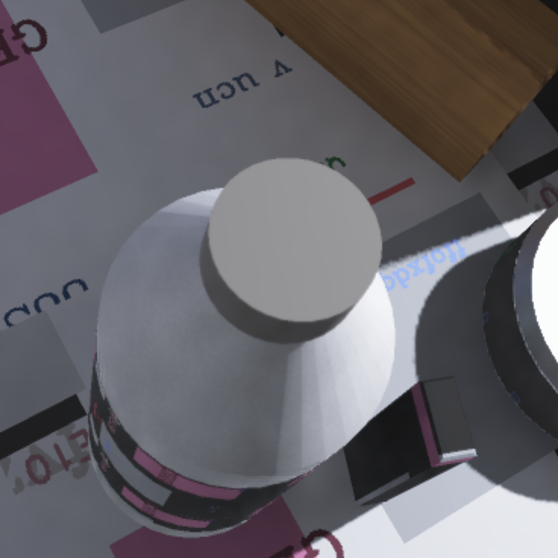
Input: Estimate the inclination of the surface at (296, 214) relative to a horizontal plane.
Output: About 0°.
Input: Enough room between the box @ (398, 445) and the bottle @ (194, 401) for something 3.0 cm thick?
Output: Nope.
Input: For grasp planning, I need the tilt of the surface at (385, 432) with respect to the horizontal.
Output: About 90°.
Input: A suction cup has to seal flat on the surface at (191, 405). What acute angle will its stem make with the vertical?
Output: About 59°.
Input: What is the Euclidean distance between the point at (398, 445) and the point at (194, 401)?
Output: About 9.6 cm.
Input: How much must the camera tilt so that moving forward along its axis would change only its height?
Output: About 23°.
